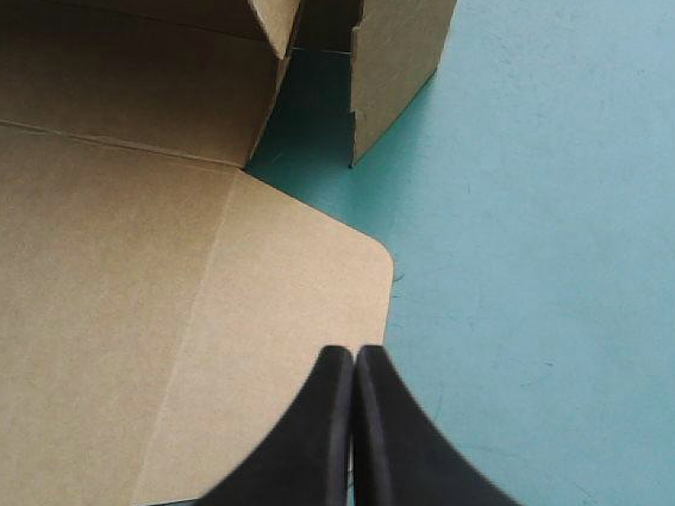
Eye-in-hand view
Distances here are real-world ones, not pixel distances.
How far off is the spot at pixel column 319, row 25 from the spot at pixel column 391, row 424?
About 31.9 cm
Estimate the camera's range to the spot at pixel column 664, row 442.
About 29.2 cm
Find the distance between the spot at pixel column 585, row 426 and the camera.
About 29.3 cm
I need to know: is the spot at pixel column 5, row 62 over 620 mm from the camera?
Nope
